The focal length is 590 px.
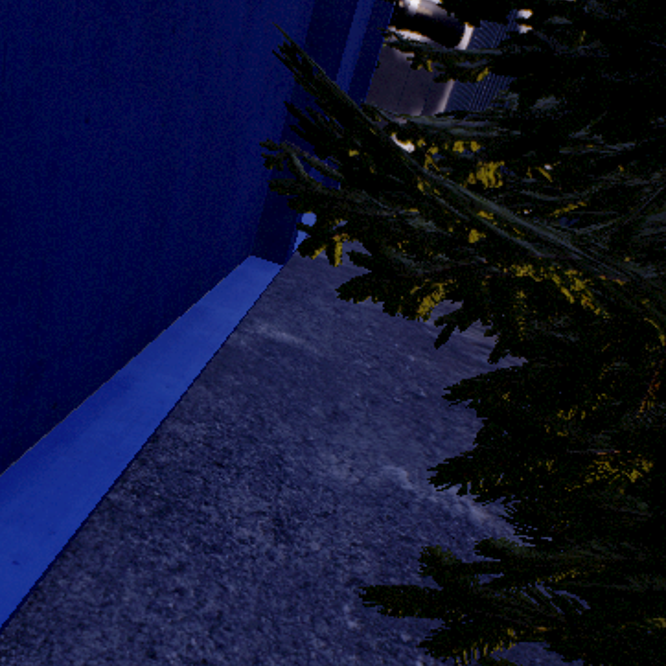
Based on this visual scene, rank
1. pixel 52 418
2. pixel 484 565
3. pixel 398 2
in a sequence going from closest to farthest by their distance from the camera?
pixel 484 565 → pixel 52 418 → pixel 398 2

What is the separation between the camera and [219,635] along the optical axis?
2320mm

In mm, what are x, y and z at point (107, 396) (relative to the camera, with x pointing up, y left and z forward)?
(-435, 1520, 3786)

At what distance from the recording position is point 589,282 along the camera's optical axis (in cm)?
177

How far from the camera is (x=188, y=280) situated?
18.0 ft

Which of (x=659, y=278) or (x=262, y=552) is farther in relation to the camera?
(x=262, y=552)

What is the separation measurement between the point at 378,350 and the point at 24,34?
16.2 feet

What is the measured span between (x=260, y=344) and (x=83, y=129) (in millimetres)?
3157

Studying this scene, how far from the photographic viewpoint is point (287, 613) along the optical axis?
2.57m

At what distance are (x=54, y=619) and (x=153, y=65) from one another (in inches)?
112

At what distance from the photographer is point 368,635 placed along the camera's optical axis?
2.61 meters

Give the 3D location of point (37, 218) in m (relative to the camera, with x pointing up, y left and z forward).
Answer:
(0.48, 1.28, 2.51)

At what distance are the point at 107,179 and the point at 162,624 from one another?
224 centimetres

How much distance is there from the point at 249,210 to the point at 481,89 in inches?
291

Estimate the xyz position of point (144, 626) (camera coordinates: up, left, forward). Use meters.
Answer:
(-1.22, 0.79, 2.23)

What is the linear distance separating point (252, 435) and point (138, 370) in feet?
3.36

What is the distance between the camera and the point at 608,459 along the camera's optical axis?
234 centimetres

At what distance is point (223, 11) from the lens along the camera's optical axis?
4340 millimetres

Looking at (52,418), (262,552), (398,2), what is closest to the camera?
(262,552)

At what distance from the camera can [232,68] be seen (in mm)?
4979

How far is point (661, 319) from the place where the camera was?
5.95ft

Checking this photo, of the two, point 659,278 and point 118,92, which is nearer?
point 659,278

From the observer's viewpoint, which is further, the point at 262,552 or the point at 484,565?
the point at 262,552
